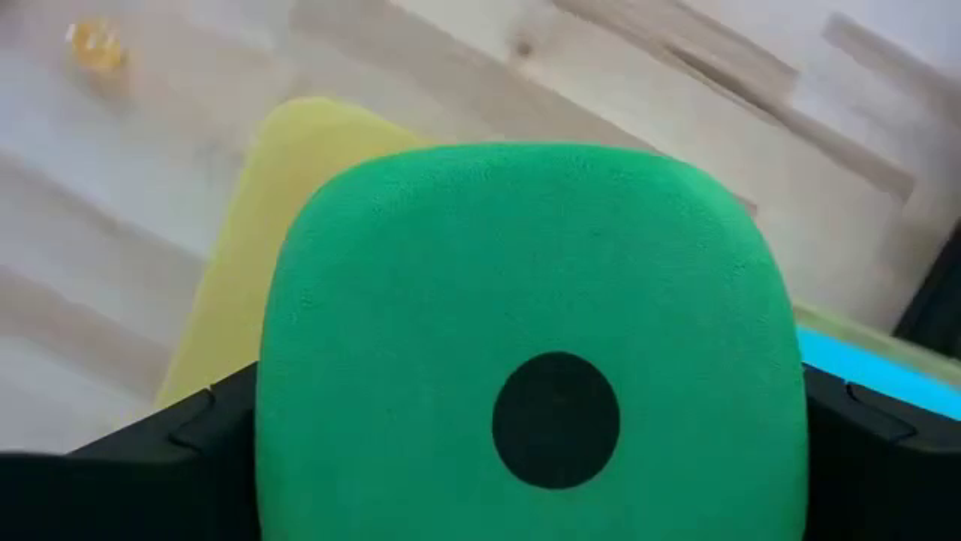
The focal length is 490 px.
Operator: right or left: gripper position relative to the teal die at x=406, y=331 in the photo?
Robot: right
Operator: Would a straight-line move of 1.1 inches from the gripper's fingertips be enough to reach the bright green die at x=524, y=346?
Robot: nope
